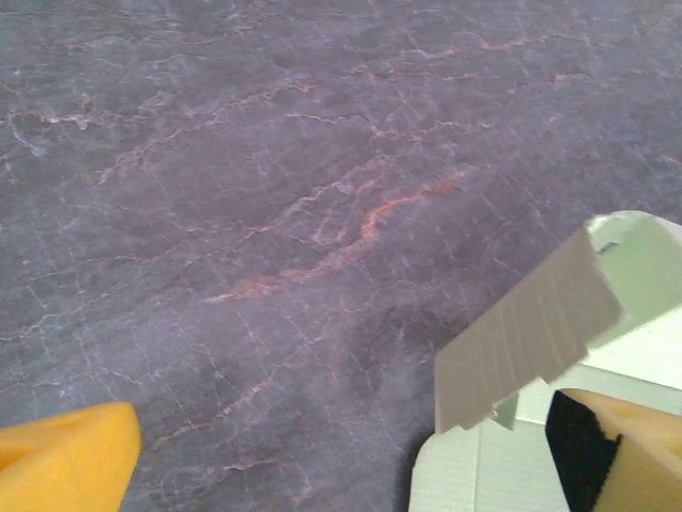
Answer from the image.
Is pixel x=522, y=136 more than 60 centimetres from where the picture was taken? No
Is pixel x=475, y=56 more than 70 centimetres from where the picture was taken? No
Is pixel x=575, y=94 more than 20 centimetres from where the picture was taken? Yes
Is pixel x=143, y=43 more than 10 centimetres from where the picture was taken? Yes
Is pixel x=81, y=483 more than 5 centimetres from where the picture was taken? Yes
